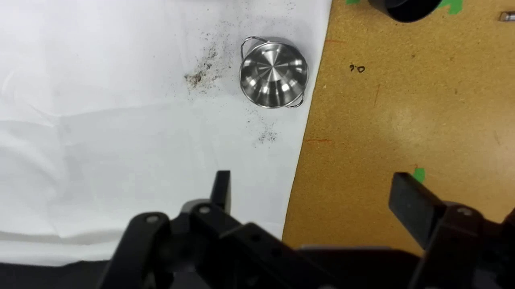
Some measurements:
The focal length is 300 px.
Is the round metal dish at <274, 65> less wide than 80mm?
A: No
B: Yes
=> A: No
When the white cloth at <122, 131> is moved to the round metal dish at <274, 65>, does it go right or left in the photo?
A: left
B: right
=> B: right
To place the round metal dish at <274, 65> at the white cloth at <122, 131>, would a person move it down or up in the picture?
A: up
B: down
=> B: down
